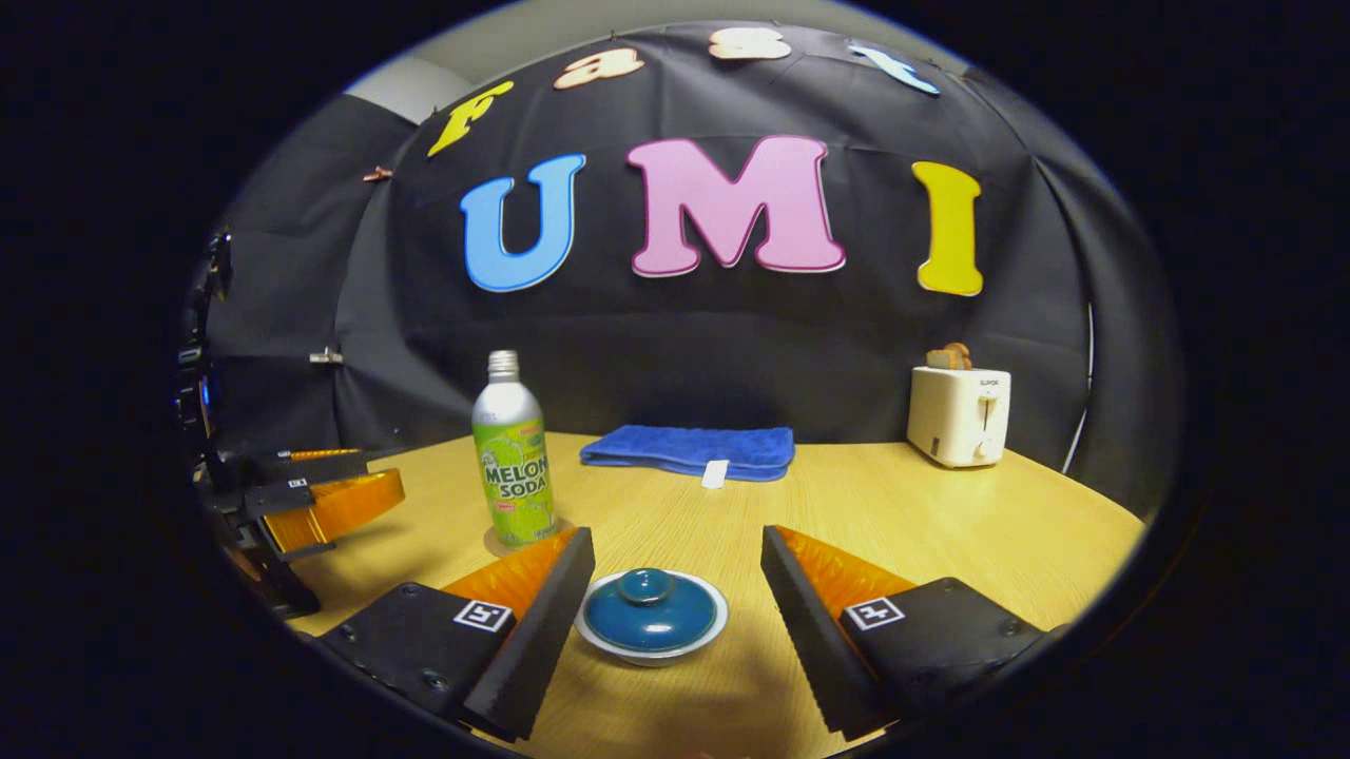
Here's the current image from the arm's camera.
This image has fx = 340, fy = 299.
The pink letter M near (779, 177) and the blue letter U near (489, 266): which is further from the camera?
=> the blue letter U
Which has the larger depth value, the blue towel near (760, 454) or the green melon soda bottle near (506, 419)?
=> the blue towel
